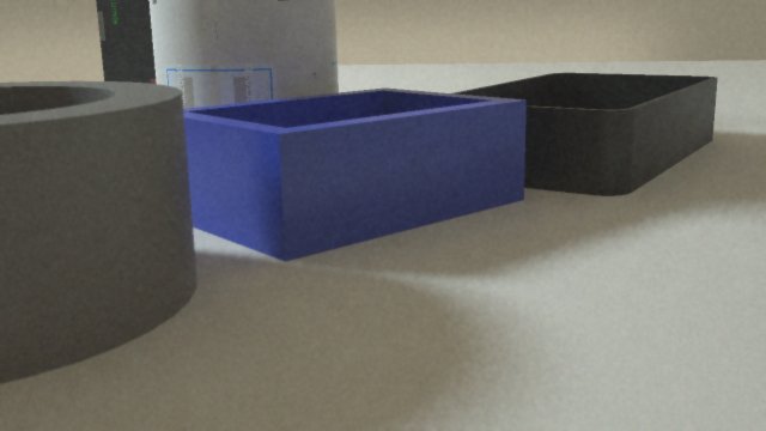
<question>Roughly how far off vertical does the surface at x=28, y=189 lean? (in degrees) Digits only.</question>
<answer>0</answer>
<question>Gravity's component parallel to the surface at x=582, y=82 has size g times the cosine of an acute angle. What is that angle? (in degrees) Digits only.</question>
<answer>0</answer>
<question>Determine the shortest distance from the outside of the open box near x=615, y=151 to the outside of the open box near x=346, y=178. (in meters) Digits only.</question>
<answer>0.005</answer>
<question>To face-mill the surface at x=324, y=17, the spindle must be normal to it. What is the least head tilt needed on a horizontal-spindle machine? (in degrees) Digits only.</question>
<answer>0</answer>
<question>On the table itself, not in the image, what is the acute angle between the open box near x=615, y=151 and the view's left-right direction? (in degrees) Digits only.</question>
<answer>57</answer>
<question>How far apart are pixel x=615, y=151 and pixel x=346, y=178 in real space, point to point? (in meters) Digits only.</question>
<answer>0.108</answer>
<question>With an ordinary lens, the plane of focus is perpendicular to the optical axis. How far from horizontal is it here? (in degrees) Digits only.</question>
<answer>76</answer>
